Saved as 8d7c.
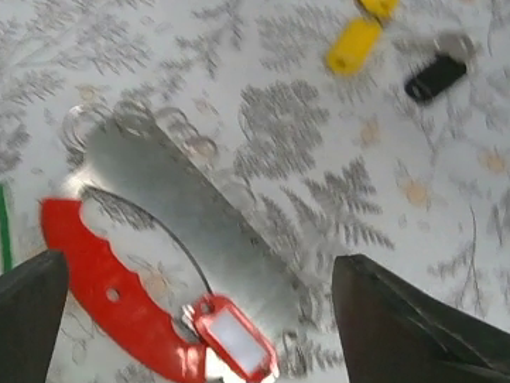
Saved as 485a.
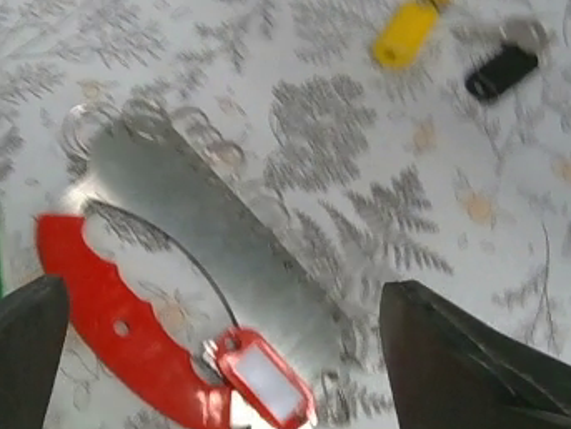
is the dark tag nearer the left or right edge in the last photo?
Right
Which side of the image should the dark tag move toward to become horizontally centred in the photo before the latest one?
Left
